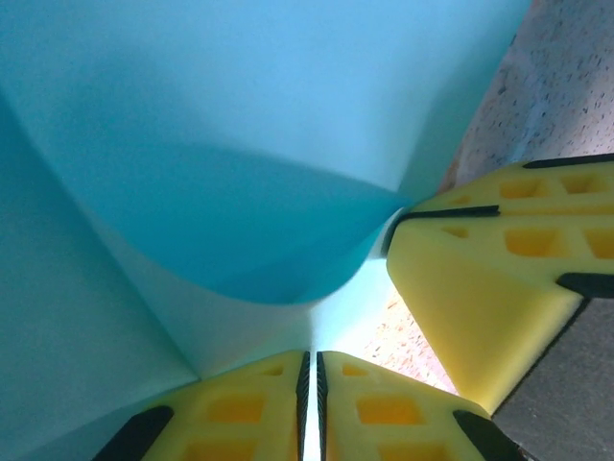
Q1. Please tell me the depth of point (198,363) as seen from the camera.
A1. around 2.8 inches

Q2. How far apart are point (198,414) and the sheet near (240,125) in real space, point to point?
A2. around 1.9 inches

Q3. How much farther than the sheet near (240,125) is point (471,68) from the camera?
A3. around 1.1 inches

